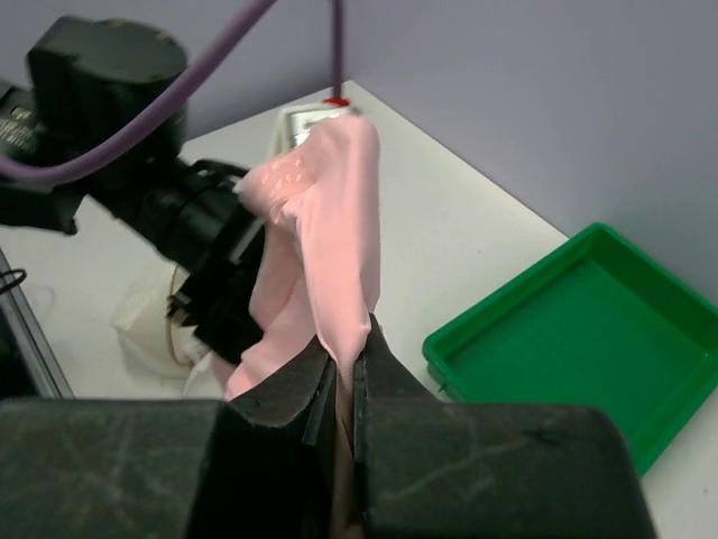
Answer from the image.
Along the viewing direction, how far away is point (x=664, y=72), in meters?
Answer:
Roughly 0.51 meters.
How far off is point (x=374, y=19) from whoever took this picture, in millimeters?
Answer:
Roughly 823 millimeters from the viewpoint.
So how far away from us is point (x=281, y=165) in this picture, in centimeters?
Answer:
15 centimeters, roughly.
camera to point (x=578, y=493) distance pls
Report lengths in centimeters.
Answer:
About 3 centimeters.
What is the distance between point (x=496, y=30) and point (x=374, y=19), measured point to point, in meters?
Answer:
Around 0.28 meters, point to point.
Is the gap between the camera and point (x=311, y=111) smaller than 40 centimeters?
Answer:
Yep.
